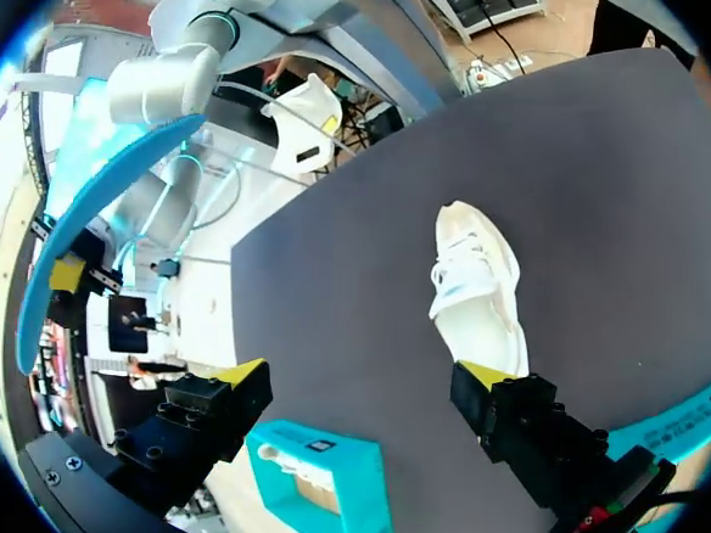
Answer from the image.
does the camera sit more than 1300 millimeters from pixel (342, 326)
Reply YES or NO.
NO
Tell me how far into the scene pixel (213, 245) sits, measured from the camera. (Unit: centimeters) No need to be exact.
350 centimeters
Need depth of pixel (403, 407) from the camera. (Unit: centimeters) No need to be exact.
42 centimeters
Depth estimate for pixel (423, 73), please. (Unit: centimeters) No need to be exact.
60 centimeters
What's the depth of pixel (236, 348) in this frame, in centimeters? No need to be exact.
88 centimeters
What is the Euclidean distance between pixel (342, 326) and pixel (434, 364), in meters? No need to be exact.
0.22 meters
